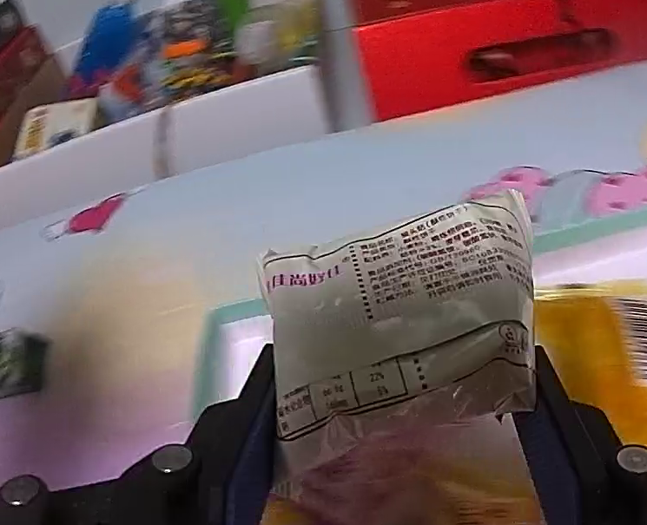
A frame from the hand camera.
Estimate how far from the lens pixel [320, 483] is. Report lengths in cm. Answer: 17.3 cm
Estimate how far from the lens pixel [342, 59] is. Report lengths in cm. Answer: 60.2 cm
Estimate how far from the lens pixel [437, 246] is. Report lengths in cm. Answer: 11.5 cm
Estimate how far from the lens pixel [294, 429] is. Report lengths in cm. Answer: 9.9 cm
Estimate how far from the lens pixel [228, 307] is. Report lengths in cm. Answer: 28.7 cm
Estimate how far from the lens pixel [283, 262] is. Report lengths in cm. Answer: 12.8 cm
